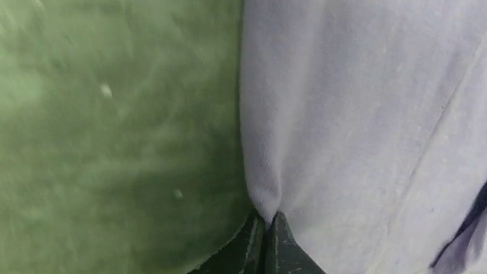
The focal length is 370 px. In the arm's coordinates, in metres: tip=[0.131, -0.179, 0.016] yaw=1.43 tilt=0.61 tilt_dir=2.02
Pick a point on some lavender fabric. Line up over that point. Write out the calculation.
Lavender fabric: at (392, 57)
Where the gripper would land: (260, 207)
Offset right in the picture ~ 0.060 m
Offset up in the picture ~ 0.055 m
Picture right, in the arm's axes = (cos(yaw), sin(yaw)) = (cos(1.43), sin(1.43)) = (0.140, 0.990)
Picture up, in the arm's axes = (-sin(yaw), cos(yaw)) = (-0.990, 0.140)
Move = offset right * picture right + offset up * picture up = 0.060 * (0.140, 0.990) + 0.055 * (-0.990, 0.140) = (-0.046, 0.067) m
Target = tip + move = (0.131, -0.179) + (-0.046, 0.067) = (0.085, -0.112) m
Length of the move = sqrt((-0.046)**2 + 0.067**2) = 0.081 m
Lined up already (within 0.02 m)? 0.081 >= 0.02, so no
